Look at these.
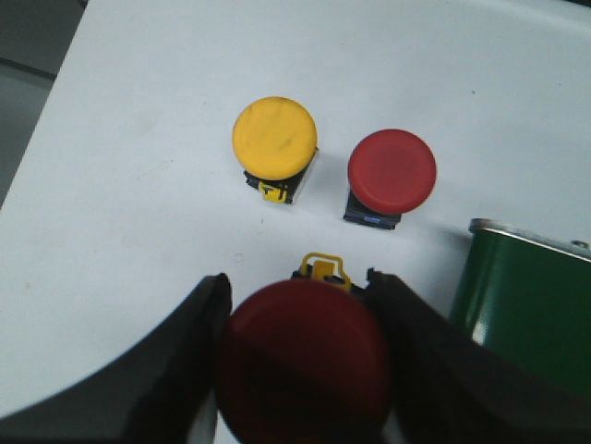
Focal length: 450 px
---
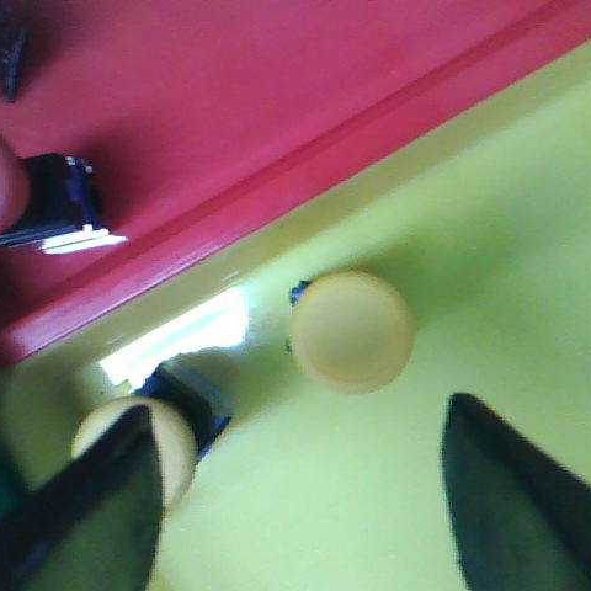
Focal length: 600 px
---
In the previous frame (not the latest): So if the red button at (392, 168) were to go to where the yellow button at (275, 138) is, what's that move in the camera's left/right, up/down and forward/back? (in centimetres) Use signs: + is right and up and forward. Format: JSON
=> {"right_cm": -5.2, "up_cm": 1.4, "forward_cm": 0.4}
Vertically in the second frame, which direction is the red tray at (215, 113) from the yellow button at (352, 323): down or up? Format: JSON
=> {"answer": "up"}
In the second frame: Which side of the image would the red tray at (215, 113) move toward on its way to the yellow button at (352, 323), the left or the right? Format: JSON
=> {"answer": "right"}
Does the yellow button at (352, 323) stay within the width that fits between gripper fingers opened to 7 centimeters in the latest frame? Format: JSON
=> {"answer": true}
